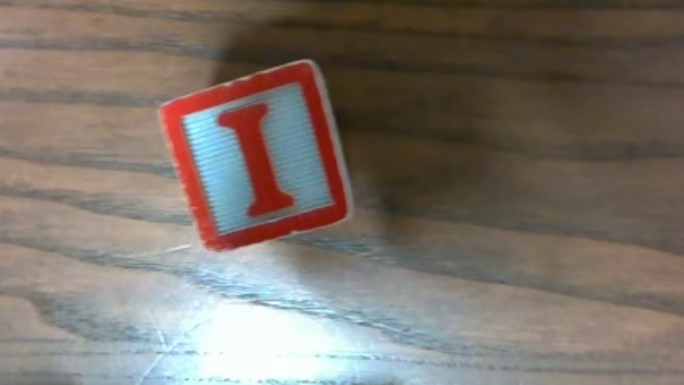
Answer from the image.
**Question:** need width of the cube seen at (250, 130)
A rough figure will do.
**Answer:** Around 1 inch

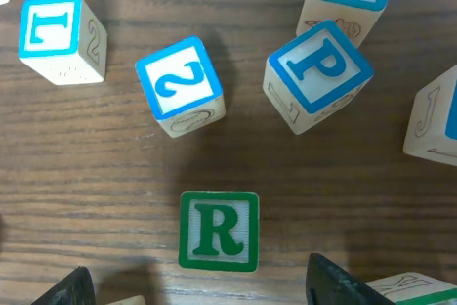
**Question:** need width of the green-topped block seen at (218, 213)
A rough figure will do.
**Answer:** Around 1 inch

